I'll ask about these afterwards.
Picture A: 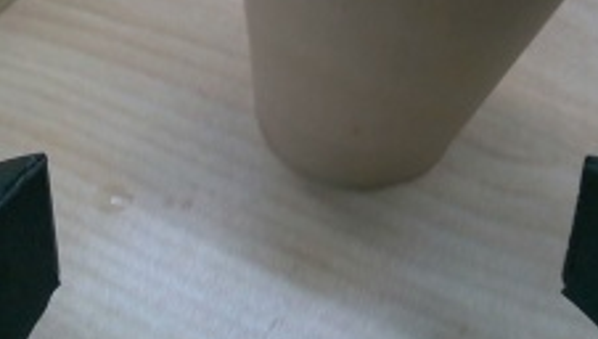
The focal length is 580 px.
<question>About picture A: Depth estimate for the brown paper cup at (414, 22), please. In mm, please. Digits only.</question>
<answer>87</answer>
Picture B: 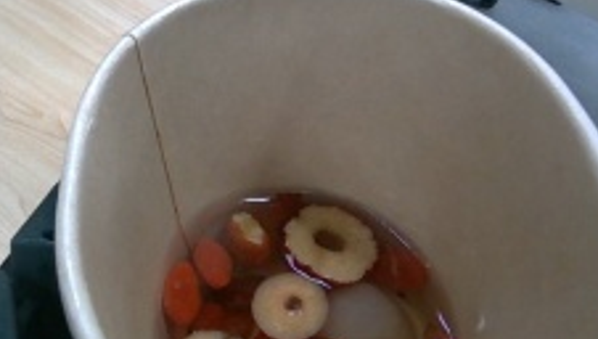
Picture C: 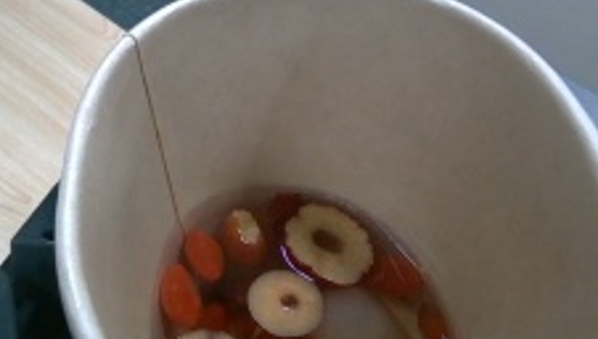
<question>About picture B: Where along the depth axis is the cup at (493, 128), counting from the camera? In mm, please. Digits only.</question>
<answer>96</answer>
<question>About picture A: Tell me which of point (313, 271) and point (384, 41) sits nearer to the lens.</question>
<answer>point (384, 41)</answer>
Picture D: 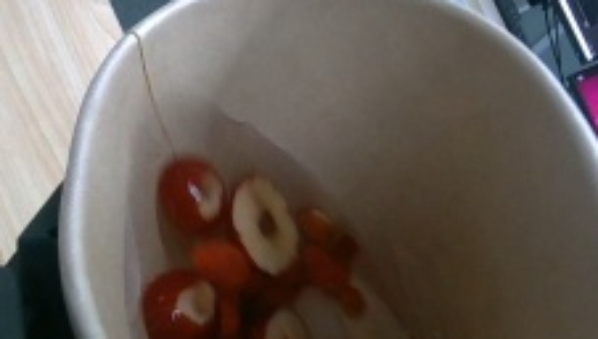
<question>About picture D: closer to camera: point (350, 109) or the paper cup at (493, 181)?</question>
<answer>paper cup at (493, 181)</answer>
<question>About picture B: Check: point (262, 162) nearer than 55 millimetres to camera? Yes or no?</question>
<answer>no</answer>
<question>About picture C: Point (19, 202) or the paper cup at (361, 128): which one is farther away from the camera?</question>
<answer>point (19, 202)</answer>
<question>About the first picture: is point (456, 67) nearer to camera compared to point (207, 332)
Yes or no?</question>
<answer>yes</answer>
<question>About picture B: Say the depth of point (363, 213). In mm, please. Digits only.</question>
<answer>139</answer>
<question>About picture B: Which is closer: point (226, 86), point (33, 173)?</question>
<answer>point (226, 86)</answer>
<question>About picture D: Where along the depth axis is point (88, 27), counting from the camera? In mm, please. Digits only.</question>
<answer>445</answer>
